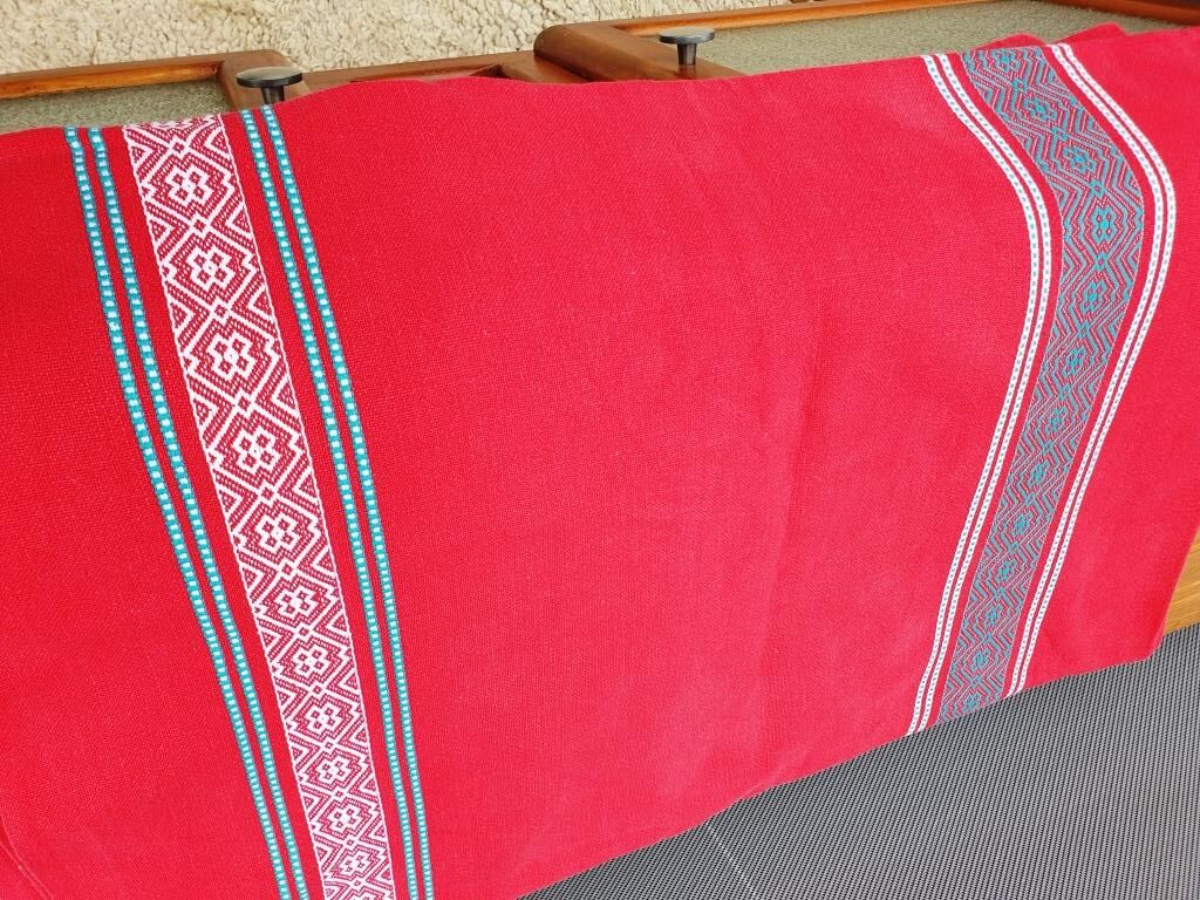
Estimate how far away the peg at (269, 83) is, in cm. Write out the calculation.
Edge pixels: (236, 82), (303, 76)
Physical span ~ 3.5 cm
Apparent span = sqrt((303 - 236)**2 + (82 - 76)**2) = 67 px
Focal length ~ 900 px
Depth = focal length * physical span / apparent span = 900 * 3.5 / 67 = 47.0 cm
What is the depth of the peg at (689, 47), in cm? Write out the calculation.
Edge pixels: (658, 36), (714, 36)
Physical span ~ 3.3 cm
Apparent span = 714 - 658 = 56 px
Depth = focal length * physical span / apparent span = 900 * 3.3 / 56 = 53.0 cm
